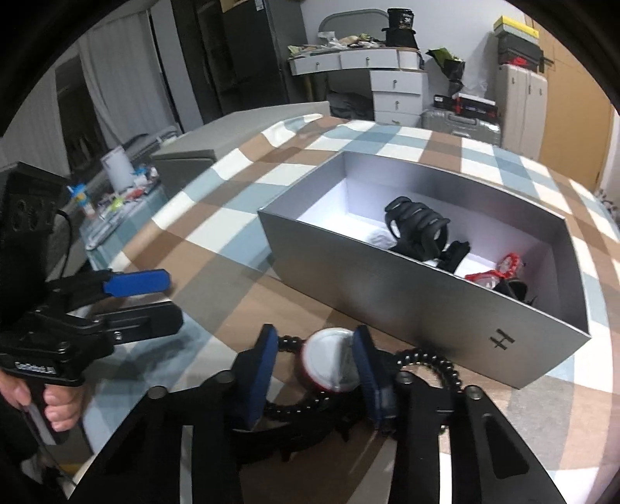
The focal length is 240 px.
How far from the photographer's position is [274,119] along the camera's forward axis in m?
0.414

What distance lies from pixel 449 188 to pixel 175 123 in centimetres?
340.9

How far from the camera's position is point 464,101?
2.764ft

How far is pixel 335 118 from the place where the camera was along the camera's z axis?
465mm

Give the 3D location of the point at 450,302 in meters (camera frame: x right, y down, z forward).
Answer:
(0.056, 0.014, 0.088)

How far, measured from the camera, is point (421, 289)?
94 millimetres

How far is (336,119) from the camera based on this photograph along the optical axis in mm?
464

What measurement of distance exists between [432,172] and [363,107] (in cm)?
184.9

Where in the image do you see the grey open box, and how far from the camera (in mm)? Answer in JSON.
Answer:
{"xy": [387, 294], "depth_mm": 111}

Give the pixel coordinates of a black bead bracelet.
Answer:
(433, 360)

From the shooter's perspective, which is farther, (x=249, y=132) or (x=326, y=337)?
(x=249, y=132)

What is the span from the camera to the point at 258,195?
279 mm

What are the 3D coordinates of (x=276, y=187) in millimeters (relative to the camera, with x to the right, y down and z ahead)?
(-50, -102, 286)

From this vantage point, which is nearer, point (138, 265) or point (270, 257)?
point (270, 257)

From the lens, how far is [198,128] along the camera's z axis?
1.987 feet

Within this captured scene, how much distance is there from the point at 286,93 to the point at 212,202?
70.29 inches

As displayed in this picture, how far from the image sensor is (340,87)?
1.654 m

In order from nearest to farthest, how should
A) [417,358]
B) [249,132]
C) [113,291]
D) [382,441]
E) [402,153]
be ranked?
[382,441], [417,358], [113,291], [402,153], [249,132]

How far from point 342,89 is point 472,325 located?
7.360 feet
